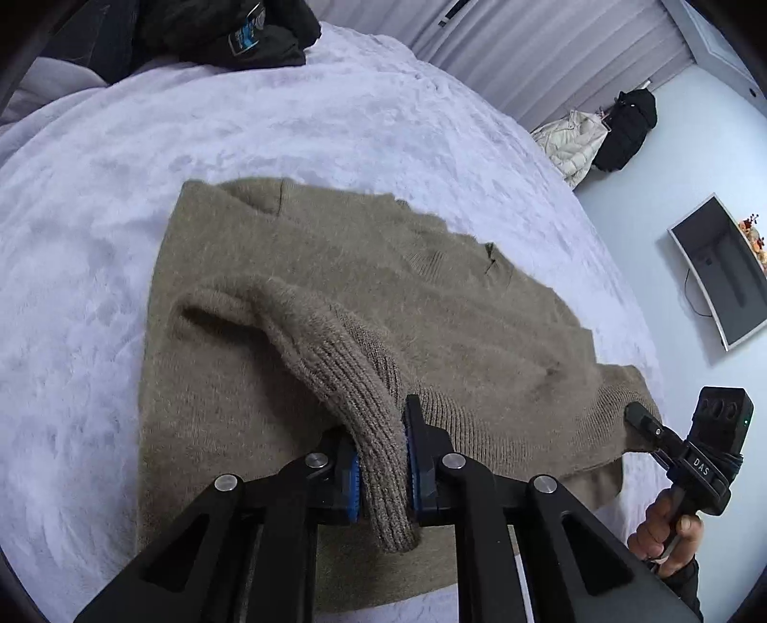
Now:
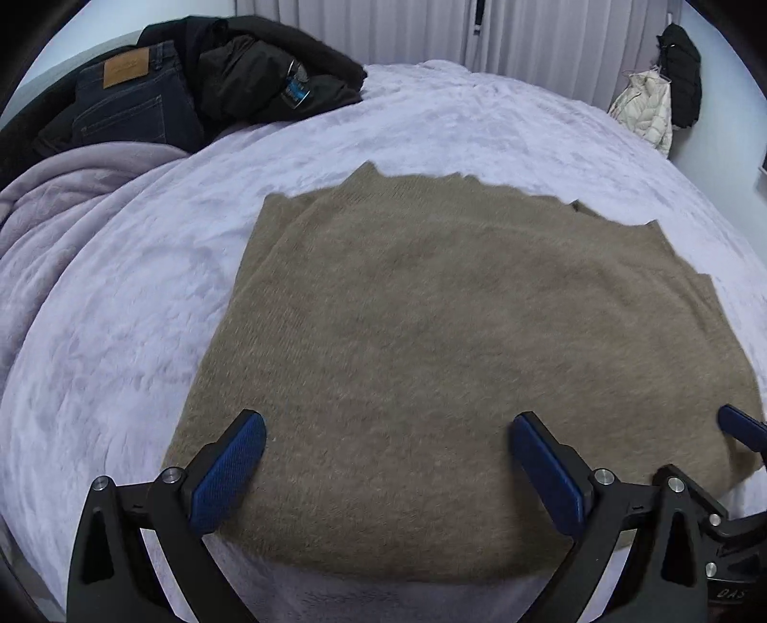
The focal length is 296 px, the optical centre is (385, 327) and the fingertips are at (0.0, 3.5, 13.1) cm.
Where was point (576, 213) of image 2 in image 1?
[489, 259]
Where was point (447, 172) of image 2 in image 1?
[379, 188]
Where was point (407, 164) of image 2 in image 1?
[340, 164]
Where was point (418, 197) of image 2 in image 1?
[349, 223]
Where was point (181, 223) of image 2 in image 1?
[80, 190]
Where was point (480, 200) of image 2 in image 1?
[407, 235]
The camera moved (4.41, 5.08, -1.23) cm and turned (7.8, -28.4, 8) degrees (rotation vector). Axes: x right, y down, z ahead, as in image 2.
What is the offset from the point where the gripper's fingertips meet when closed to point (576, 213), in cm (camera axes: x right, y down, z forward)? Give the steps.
Same point in image 1: (489, 259)
Lens distortion: too large to triangulate
Depth ≈ 23.1 cm
Right of the camera ≈ 18.8 cm
Down from the camera ≈ -11.3 cm
Offset = (right, down, depth) − fingertips = (18.8, -11.3, 23.1) − (0.0, 3.5, 13.1) = (18.8, -14.8, 10.0) cm
Is that point where the fingertips would close? no
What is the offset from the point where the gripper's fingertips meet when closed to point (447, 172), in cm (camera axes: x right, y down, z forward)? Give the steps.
Same point in image 1: (379, 188)
Lens distortion: too large to triangulate
Depth ≈ 26.4 cm
Right of the camera ≈ 6.2 cm
Down from the camera ≈ -15.6 cm
Offset = (right, down, depth) − fingertips = (6.2, -15.6, 26.4) − (0.0, 3.5, 13.1) = (6.2, -19.1, 13.3) cm
Is that point where the fingertips would close? no
